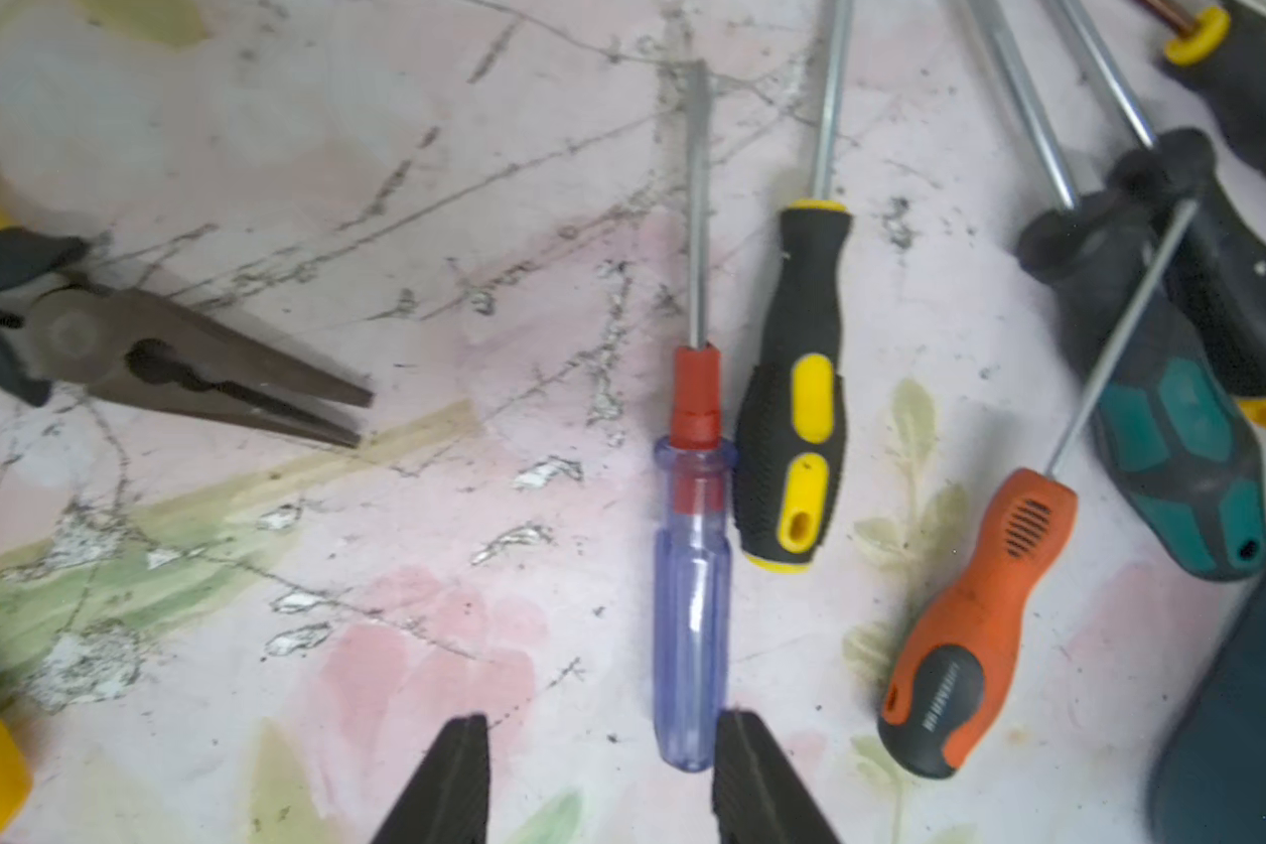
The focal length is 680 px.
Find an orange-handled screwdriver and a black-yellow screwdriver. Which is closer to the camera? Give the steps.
Orange-handled screwdriver: at (953, 669), depth ≈ 18.0 cm
Black-yellow screwdriver: at (792, 429), depth ≈ 15.9 cm
Comparison: 15.9 < 18.0
Answer: black-yellow screwdriver
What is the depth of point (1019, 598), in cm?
17.7
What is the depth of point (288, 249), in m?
0.157
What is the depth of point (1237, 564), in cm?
18.2
